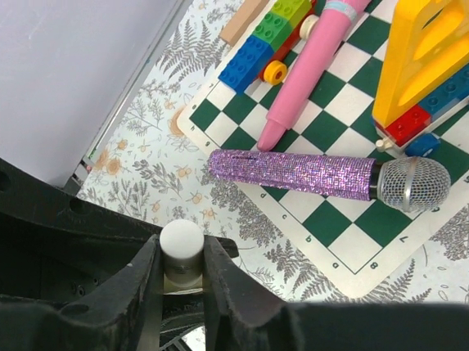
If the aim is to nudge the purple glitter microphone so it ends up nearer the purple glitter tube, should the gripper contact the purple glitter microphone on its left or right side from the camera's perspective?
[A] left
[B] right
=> [B] right
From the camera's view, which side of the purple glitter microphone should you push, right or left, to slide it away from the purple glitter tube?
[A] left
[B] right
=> [A] left
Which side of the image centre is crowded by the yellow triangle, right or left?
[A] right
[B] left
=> [A] right
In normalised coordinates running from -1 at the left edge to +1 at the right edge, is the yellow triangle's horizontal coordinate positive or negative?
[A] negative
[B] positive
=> [B] positive
